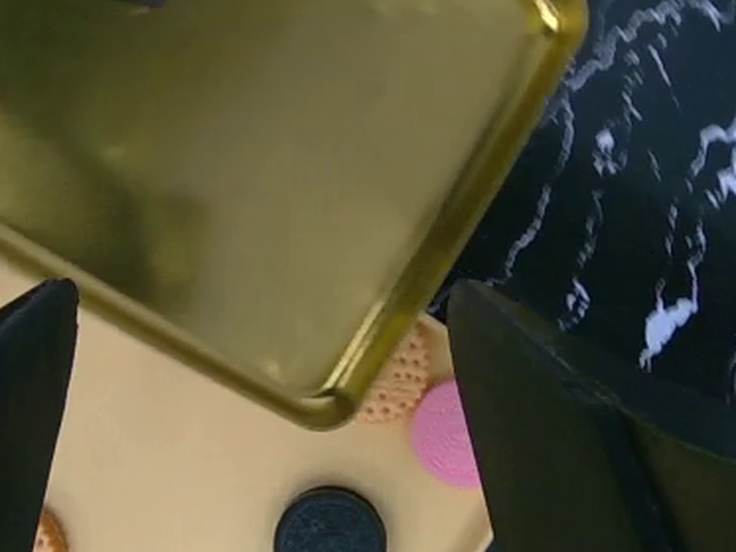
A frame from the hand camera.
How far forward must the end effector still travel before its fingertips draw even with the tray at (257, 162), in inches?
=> 3.2 in
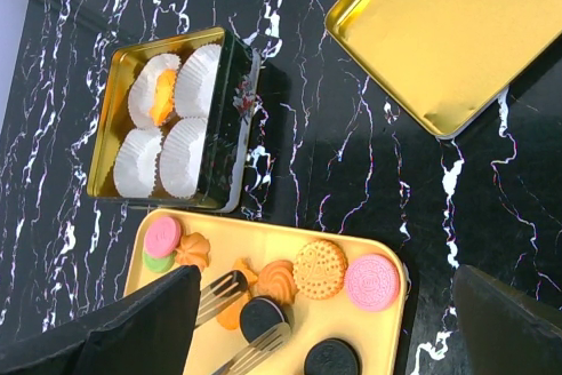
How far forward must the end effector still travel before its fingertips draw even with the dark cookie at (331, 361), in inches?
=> 2.2 in
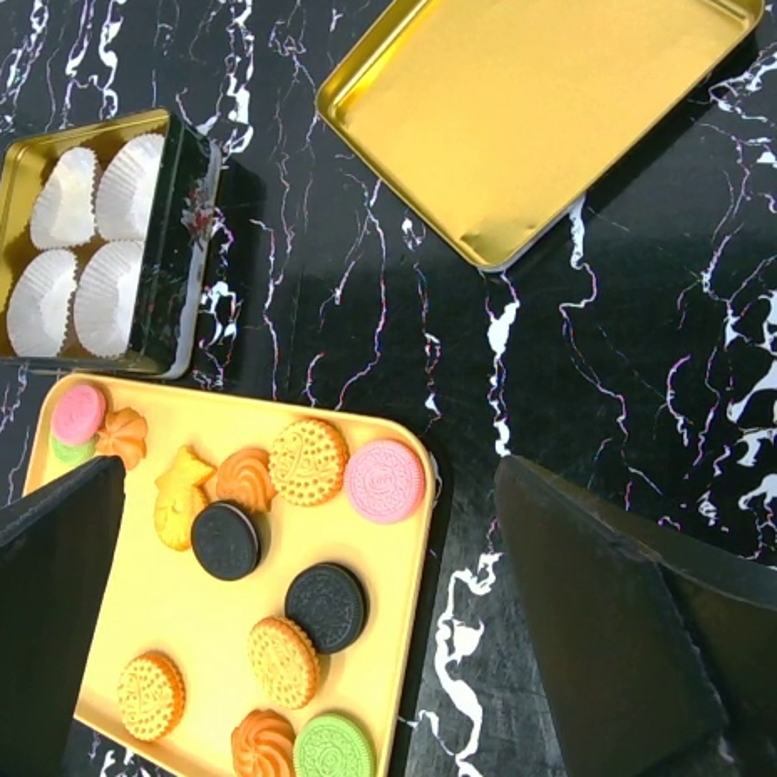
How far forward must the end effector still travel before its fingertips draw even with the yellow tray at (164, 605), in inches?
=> 3.1 in
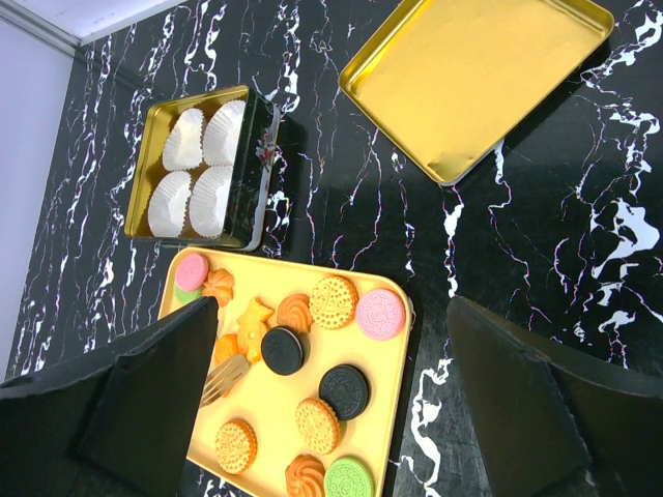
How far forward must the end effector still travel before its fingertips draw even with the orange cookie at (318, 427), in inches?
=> 1.1 in
